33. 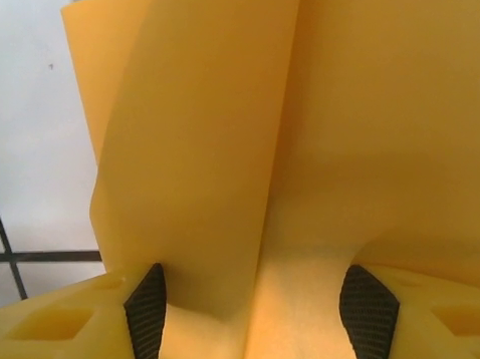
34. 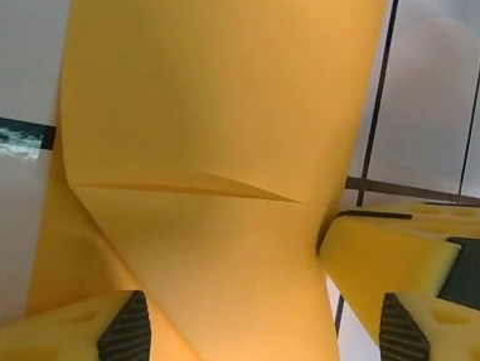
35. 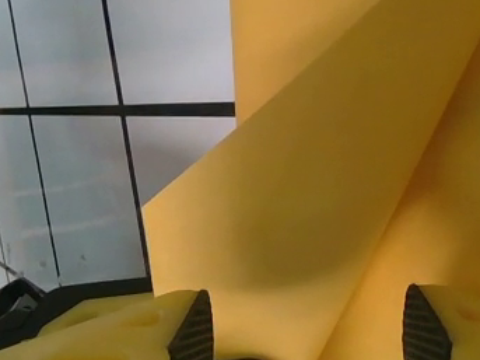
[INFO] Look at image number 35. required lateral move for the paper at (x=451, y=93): Right
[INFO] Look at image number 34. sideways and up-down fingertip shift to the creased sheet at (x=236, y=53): Left: 0.6 cm, up: 3.7 cm
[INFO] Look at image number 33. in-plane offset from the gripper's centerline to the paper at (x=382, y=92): Right: 2.4 cm, up: 4.5 cm
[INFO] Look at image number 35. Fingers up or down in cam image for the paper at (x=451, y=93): Up
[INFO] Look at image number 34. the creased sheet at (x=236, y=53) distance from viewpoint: 11.4 cm
